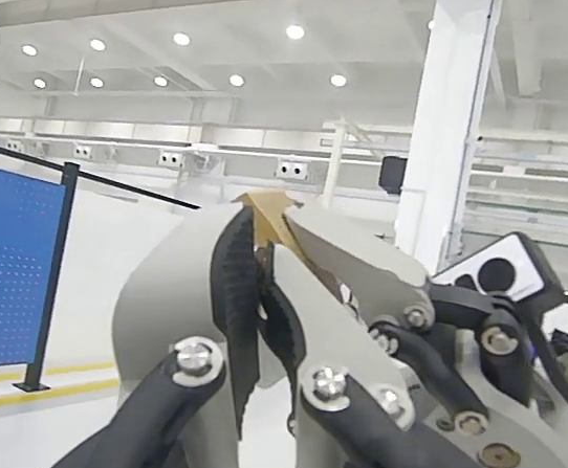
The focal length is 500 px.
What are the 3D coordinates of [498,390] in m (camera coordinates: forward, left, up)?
(0.144, -0.063, -0.046)

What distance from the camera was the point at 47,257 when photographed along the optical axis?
8.109 feet

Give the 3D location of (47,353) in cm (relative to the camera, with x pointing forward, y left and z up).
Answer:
(256.3, 123.2, -62.1)

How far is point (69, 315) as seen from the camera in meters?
2.65

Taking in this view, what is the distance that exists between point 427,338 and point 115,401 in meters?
2.71

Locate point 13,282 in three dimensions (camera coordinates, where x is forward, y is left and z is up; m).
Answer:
(2.325, 1.275, -0.226)

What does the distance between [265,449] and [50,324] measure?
1260mm

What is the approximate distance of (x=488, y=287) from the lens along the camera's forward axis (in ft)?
0.75

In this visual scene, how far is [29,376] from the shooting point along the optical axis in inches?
96.10

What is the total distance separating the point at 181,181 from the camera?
776.8 centimetres

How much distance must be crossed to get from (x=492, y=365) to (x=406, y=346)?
26 mm

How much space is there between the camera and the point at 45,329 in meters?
2.51

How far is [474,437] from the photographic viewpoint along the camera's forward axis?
0.14 metres

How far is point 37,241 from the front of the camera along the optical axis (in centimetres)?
241.2

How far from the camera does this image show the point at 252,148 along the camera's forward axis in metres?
7.59
